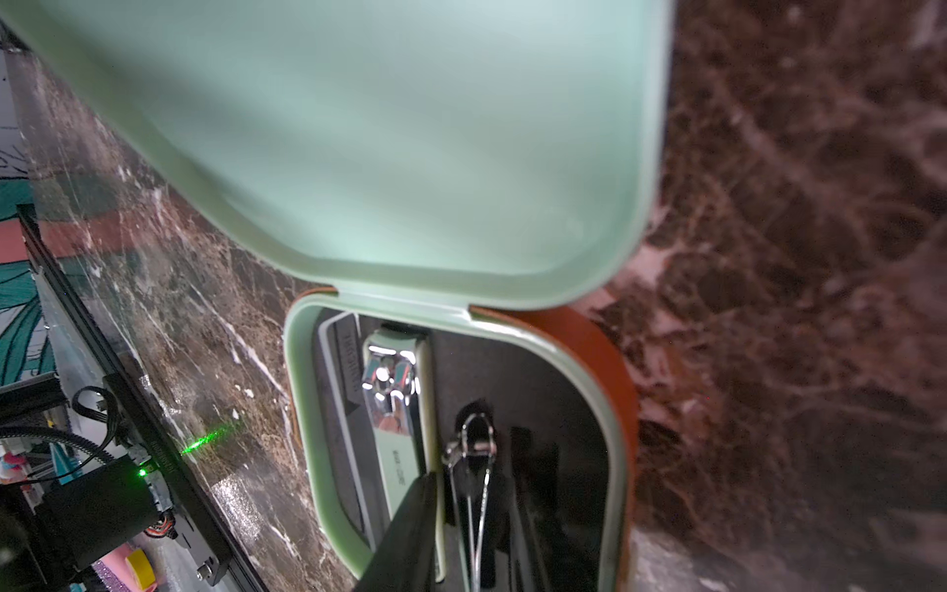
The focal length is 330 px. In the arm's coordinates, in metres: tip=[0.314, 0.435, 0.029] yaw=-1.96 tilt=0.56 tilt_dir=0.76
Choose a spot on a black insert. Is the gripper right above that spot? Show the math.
Black insert: at (511, 368)
Where the gripper would land: (471, 493)
Error right in the picture ≈ 0.010 m
Error up in the picture ≈ 0.039 m
Picture right, in the arm's axes = (cos(yaw), sin(yaw)) = (cos(-1.96), sin(-1.96)) = (-0.379, -0.925)
Picture up, in the arm's axes = (-sin(yaw), cos(yaw)) = (0.925, -0.379)
Move = error right × picture right + error up × picture up = 0.010 × (-0.379, -0.925) + 0.039 × (0.925, -0.379) = (0.032, -0.024) m
Target = tip + move = (0.314, 0.435) + (0.032, -0.024) = (0.346, 0.411) m
Distance to move = √(0.032² + (-0.024)²) = 0.040 m
Lined up (within 0.02 m)? 0.040 ≥ 0.02, so no
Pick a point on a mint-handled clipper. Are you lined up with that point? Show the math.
Mint-handled clipper: at (395, 425)
Where the gripper would land: (471, 493)
Error right in the picture ≈ -0.018 m
Error up in the picture ≈ 0.021 m
Picture right, in the arm's axes = (cos(yaw), sin(yaw)) = (cos(-1.96), sin(-1.96)) = (-0.379, -0.925)
Picture up, in the arm's axes = (-sin(yaw), cos(yaw)) = (0.925, -0.379)
Move = error right × picture right + error up × picture up = -0.018 × (-0.379, -0.925) + 0.021 × (0.925, -0.379) = (0.026, 0.009) m
Target = tip + move = (0.314, 0.435) + (0.026, 0.009) = (0.340, 0.444) m
Distance to move = √(0.026² + 0.009²) = 0.028 m
Lined up (within 0.02 m)? 0.028 ≥ 0.02, so no
